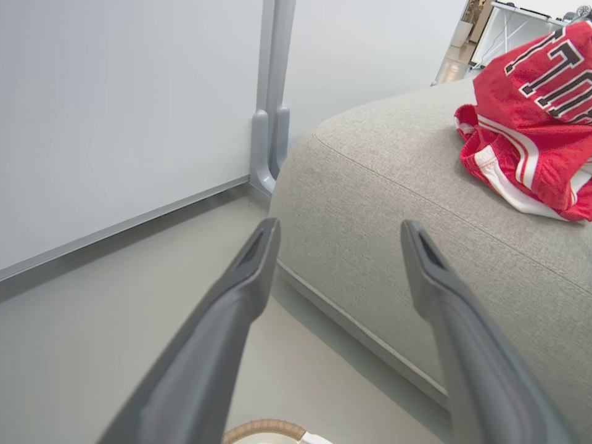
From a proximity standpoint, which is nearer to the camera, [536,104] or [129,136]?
[536,104]

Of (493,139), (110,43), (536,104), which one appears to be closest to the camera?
(536,104)

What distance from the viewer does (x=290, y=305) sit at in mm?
578

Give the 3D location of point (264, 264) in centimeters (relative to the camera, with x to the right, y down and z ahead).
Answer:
(-0.9, 1.2, 8.9)

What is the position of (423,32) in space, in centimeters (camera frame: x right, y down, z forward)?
(44.8, -67.0, 98.7)

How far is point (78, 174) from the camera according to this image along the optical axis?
47.5 cm

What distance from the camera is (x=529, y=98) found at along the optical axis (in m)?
0.268

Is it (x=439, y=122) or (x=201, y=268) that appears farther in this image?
(x=201, y=268)

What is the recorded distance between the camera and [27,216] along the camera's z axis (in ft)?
1.498

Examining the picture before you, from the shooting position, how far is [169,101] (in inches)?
20.12

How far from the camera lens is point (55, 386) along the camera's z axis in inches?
17.02

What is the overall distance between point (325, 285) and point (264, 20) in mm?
489

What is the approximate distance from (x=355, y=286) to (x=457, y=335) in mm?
346

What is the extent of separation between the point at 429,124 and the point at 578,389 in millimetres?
360

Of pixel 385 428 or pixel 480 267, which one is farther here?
pixel 385 428

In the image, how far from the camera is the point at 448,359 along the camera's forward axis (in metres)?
0.068

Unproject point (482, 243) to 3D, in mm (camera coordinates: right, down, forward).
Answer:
(195, 23, 295)

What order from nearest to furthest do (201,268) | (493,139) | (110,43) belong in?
(493,139) < (110,43) < (201,268)

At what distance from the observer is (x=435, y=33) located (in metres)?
1.050

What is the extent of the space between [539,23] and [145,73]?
3.890 meters

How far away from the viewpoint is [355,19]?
712 mm

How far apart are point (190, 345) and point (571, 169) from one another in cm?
35.9

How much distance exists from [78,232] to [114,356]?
0.208 meters
